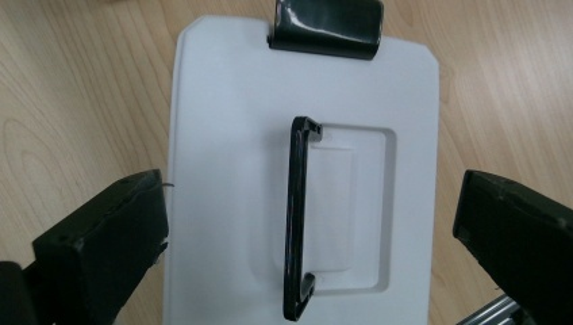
which is nearer, the black handle at pixel (295, 218) or the point at (88, 127) Should be the black handle at pixel (295, 218).
How far is the point at (147, 155) away from the black handle at pixel (295, 218), in metres? approx 0.112 m
What's the camera's distance to the point at (325, 91), in metres? Maybe 0.186 m.
Between the point at (18, 161) and the point at (142, 34), what's the distance, in metres? Estimated: 0.110 m.
Check whether the distance from the camera to the point at (431, 95) is below 0.3 m. Answer yes or no. yes
How far is the point at (215, 167) away from the point at (88, 127), in metres? Close to 0.088 m.
What depth would a depth sensor at the camera report for the point at (147, 155), in metres? It's roughly 0.193 m from the lens.
